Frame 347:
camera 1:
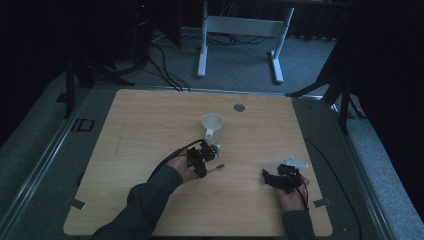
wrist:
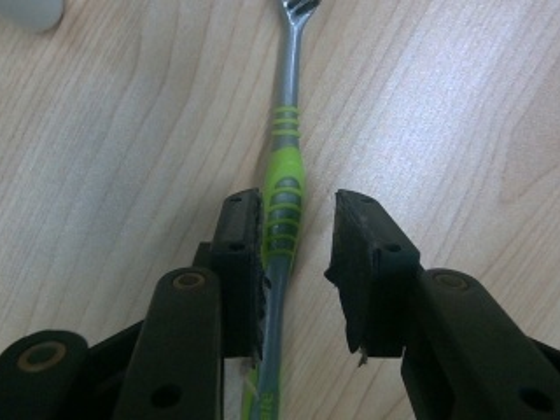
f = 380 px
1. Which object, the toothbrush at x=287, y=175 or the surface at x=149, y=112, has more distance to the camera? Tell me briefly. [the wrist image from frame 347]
The surface at x=149, y=112 is farther.
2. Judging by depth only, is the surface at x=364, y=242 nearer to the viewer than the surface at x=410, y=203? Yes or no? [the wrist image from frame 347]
yes
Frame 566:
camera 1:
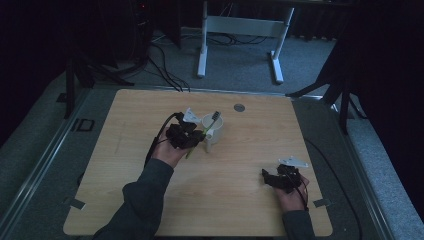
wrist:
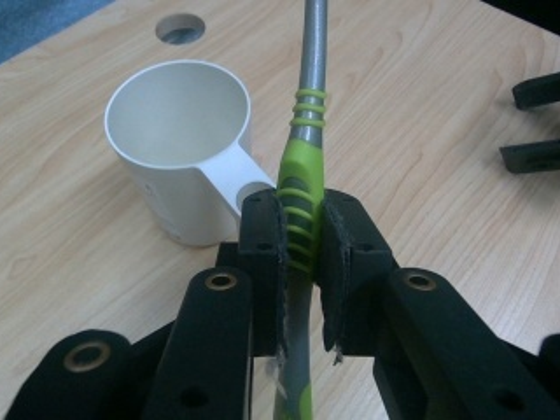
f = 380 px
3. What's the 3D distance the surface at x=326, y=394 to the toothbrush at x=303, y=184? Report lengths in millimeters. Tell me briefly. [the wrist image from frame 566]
I get 167 mm.
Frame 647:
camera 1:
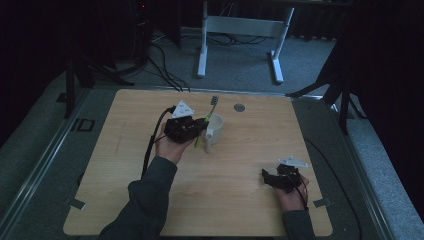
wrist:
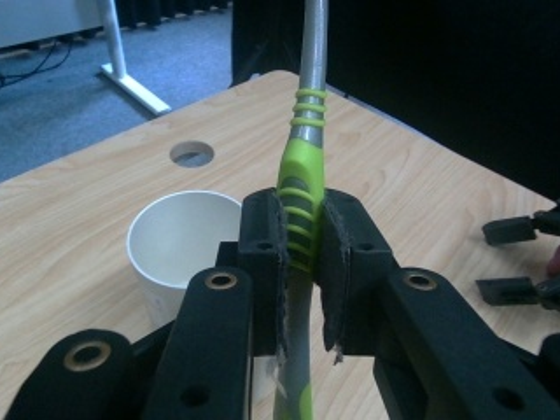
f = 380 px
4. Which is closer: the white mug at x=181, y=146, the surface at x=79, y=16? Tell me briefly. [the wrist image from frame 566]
The white mug at x=181, y=146 is closer.
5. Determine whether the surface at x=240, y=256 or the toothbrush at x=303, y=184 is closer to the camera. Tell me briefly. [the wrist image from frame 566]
The surface at x=240, y=256 sits closer.
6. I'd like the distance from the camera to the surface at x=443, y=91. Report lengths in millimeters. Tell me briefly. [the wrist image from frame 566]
Close to 346 mm.
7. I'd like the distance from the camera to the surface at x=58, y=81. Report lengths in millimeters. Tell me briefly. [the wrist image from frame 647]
1653 mm from the camera.
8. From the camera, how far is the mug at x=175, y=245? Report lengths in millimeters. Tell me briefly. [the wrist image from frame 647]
264 mm from the camera.
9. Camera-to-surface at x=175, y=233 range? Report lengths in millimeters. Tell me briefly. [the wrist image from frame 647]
Close to 258 mm.
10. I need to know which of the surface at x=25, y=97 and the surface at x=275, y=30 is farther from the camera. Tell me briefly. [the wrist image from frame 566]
I'd go with the surface at x=275, y=30.
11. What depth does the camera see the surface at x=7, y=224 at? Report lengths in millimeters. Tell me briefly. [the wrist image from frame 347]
About 123 mm from the camera.
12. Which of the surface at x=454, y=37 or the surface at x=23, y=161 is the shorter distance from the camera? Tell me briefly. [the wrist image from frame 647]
The nearer one is the surface at x=454, y=37.
